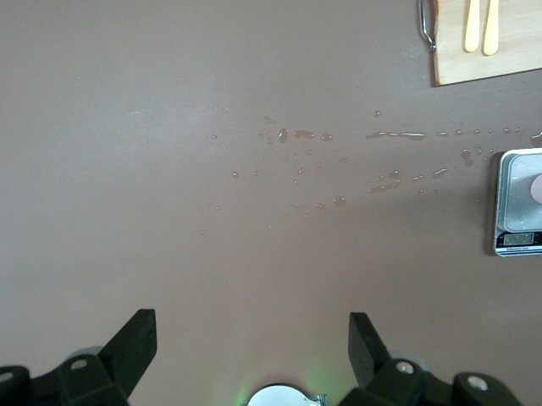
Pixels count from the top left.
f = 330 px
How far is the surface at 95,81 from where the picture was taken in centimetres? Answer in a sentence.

I'd say 58.9 centimetres.

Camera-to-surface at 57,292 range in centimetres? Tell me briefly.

Somewhere near 68.4 centimetres.

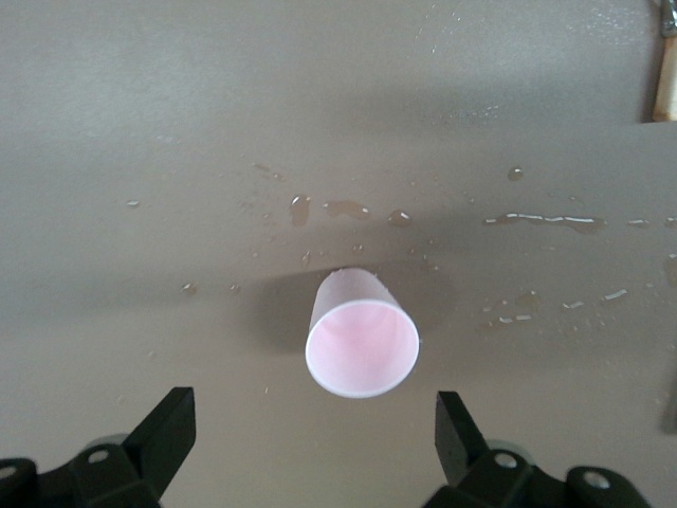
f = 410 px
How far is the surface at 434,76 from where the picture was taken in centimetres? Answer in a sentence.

I'd say 29.7 centimetres.

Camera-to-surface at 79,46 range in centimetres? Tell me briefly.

Somewhere near 27.1 centimetres.

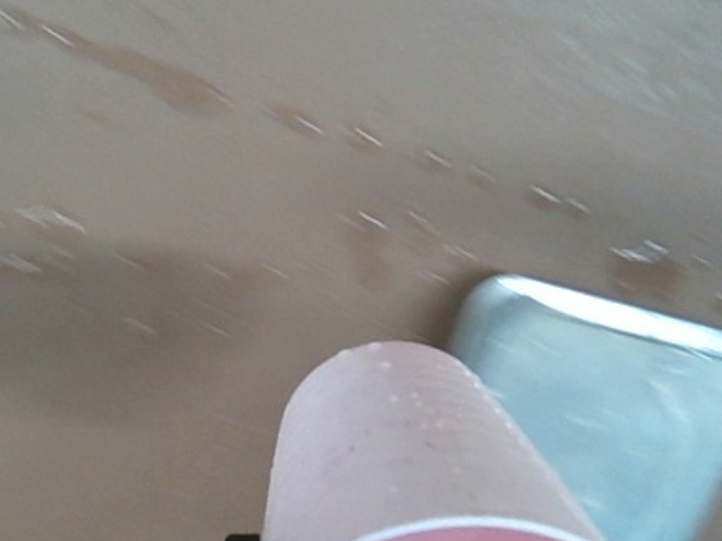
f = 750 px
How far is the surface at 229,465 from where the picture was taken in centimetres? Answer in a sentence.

I'd say 36.2 centimetres.

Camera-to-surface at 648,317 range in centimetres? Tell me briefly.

Somewhere near 34.0 centimetres.

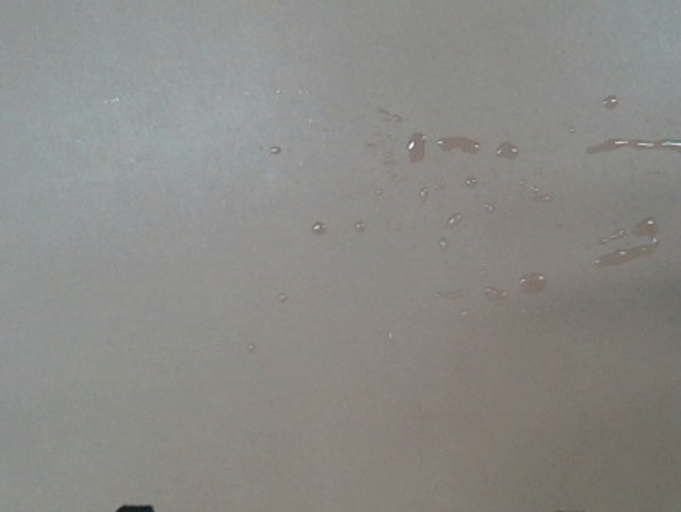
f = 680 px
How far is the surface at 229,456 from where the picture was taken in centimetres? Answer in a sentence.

I'd say 67.8 centimetres.

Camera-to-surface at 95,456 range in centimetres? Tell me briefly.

Somewhere near 69.2 centimetres.

